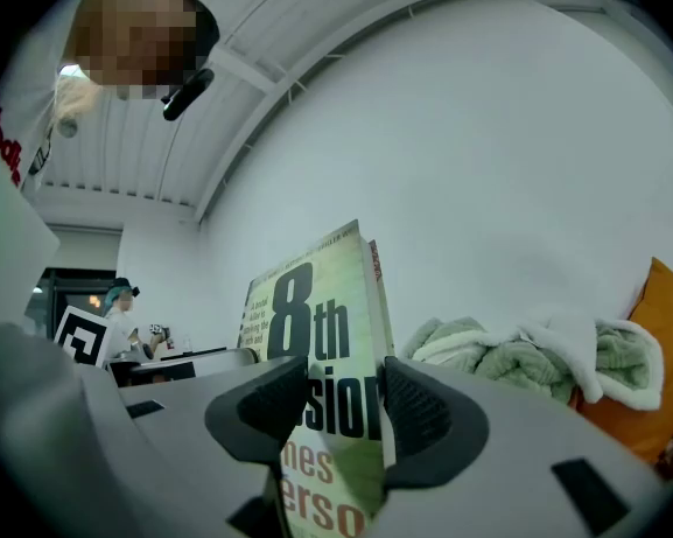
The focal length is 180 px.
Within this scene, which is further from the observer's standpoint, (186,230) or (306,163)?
(186,230)

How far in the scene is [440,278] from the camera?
1.746 feet

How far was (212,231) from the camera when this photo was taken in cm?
195.3

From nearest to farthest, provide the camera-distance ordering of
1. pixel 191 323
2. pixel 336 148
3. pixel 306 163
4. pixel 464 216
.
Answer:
pixel 464 216
pixel 336 148
pixel 306 163
pixel 191 323

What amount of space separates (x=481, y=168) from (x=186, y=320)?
8.370 feet

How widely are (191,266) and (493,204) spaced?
2717 millimetres

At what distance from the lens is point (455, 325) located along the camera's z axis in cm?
38.7

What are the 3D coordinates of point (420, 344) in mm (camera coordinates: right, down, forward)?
(216, 196, 409)

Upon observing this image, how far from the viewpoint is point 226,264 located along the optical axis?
1.567 m

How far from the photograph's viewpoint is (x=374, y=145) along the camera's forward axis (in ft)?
2.300

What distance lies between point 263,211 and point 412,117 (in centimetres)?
107.8

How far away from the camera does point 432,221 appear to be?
0.555 meters

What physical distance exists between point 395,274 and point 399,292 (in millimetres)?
65

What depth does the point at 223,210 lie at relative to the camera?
5.811 feet

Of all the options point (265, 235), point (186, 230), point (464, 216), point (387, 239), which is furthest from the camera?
point (186, 230)

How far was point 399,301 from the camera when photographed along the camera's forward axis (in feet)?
2.005

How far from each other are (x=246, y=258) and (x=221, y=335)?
3.274 ft

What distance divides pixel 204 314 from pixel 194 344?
0.371m

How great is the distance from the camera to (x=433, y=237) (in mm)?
552

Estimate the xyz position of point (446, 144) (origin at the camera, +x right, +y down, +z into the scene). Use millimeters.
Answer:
(405, -473, 520)

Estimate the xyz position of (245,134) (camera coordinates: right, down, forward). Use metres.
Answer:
(-0.840, -1.224, 1.312)

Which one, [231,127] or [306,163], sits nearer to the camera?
[306,163]

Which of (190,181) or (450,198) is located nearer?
(450,198)
